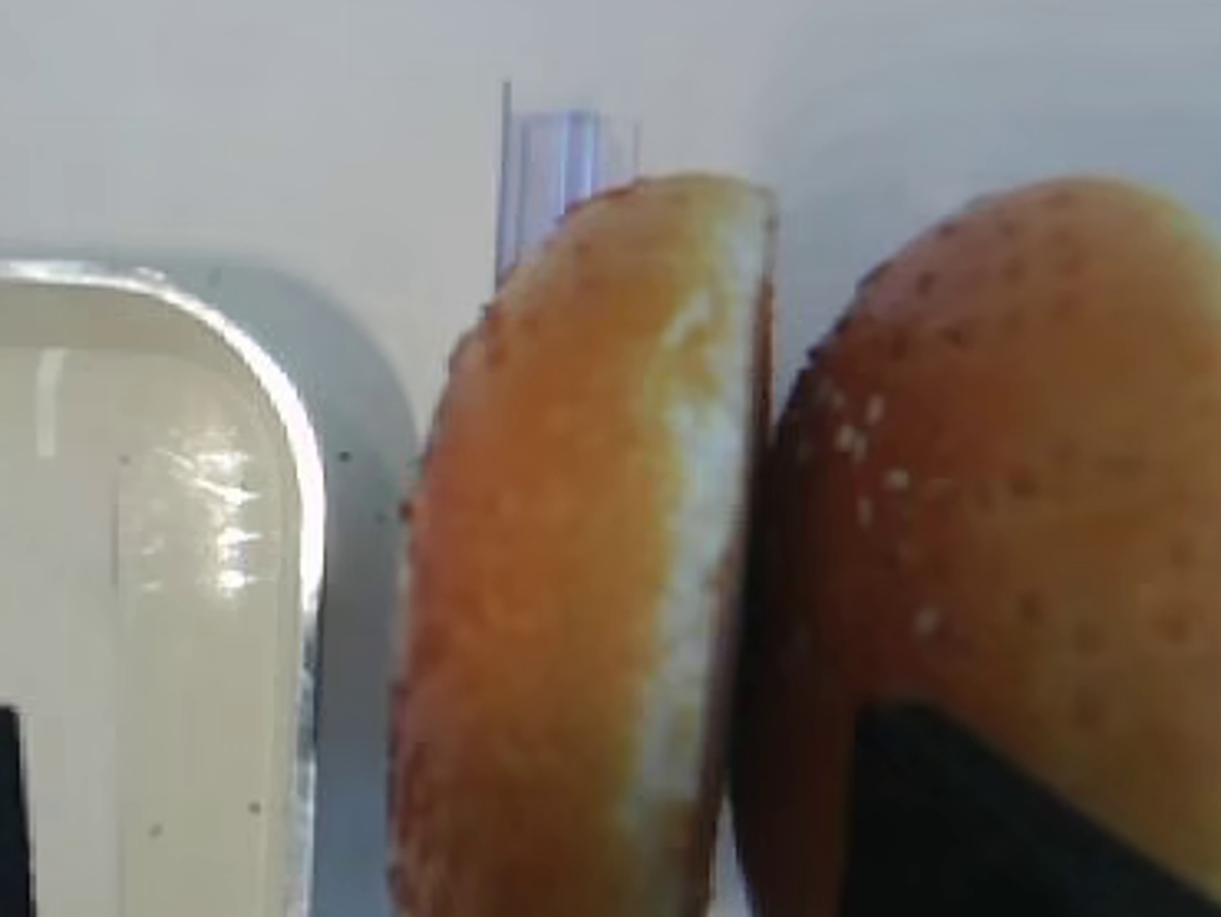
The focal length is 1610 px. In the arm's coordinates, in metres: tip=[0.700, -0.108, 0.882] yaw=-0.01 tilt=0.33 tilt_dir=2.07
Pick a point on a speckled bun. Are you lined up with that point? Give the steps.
Speckled bun: at (605, 407)
Spot straight below the gripper: (436, 810)
Error right in the image ≈ 0.013 m
Error up in the image ≈ 0.031 m
Image right, in the arm's axes = (cos(yaw), sin(yaw)) = (cos(-0.01), sin(-0.01)) = (1.000, -0.010)
Image up, in the arm's axes = (-sin(yaw), cos(yaw)) = (0.010, 1.000)
Move = error right × image right + error up × image up = 0.013 × (1.000, -0.010) + 0.031 × (0.010, 1.000) = (0.013, 0.031) m
New position = tip + move = (0.700, -0.108) + (0.013, 0.031) = (0.713, -0.077) m
Distance to move = √(0.013² + 0.031²) = 0.034 m
Lined up (within 0.02 m)? 0.034 ≥ 0.02, so no
